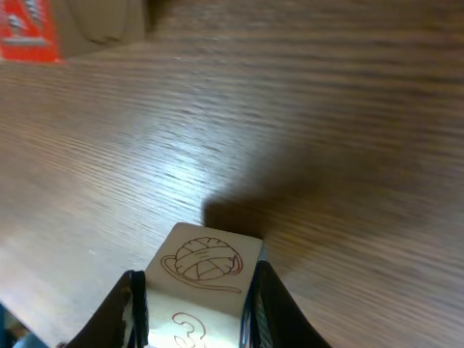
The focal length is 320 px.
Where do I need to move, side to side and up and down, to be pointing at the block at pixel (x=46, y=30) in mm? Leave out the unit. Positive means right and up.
[-31, +70]
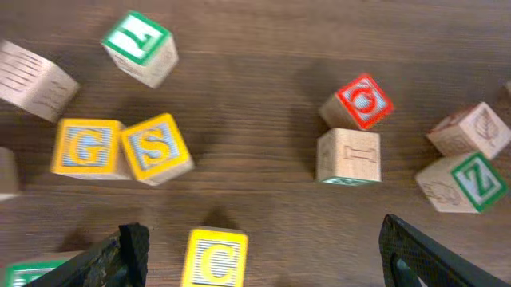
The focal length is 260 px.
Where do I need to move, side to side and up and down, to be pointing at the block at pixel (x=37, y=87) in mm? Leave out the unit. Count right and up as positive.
[-124, +37]
